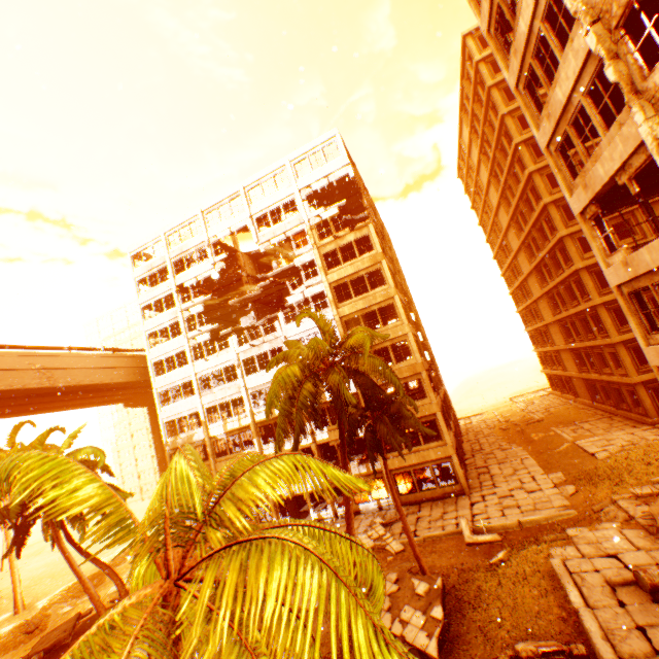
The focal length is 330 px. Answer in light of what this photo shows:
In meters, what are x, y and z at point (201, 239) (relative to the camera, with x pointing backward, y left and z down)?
(-32.12, 12.50, -8.78)

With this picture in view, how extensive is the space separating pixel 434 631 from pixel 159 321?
105 ft

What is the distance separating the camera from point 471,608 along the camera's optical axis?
11.7 metres

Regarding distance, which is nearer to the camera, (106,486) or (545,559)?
(106,486)

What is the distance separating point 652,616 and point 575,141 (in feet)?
46.7

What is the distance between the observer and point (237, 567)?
11.9ft

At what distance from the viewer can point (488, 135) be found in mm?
33906

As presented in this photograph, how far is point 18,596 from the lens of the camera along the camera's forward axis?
26.5 metres

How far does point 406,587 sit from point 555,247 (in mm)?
28467

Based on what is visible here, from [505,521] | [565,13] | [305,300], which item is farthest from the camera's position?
[305,300]

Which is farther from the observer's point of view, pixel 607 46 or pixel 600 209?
pixel 600 209

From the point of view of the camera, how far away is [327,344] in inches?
527

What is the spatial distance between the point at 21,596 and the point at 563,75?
46722 millimetres

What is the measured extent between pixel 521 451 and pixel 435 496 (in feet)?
32.0

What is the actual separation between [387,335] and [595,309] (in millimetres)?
19746

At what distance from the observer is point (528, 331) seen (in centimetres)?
4772

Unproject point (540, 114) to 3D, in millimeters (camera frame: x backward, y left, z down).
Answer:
(-13070, -8353, -8516)

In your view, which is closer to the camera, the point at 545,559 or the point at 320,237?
the point at 545,559

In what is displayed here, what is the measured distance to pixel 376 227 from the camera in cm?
3105

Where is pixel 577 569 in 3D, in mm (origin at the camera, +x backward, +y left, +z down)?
(-11266, -8467, 8220)

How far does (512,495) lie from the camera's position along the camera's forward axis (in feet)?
65.8

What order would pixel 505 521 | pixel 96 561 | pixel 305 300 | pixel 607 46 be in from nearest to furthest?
pixel 607 46
pixel 505 521
pixel 96 561
pixel 305 300

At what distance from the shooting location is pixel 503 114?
2881 centimetres
